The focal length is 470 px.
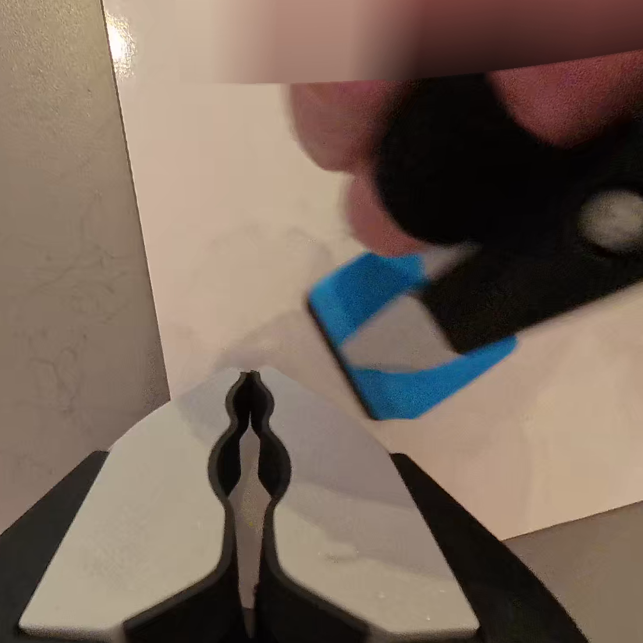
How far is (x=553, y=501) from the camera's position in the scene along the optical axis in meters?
0.183

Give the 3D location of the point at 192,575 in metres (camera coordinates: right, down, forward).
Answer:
(-0.019, 0.038, 0.061)

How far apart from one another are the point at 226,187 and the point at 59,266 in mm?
57

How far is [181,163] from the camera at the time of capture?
15.2 cm

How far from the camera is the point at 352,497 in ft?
0.266

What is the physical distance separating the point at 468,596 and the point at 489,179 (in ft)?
0.198

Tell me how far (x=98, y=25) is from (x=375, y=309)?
0.387 ft

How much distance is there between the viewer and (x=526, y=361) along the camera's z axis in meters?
0.191

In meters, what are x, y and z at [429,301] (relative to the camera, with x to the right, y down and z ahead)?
(0.019, -0.002, 0.094)

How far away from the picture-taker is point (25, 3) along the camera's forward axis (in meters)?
0.144

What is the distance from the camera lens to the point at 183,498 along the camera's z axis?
7.6cm

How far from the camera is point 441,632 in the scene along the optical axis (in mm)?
59

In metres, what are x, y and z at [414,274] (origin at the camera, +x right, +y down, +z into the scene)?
(0.026, -0.012, 0.148)

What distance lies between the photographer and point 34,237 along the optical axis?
130 mm

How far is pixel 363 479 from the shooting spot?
0.086 metres
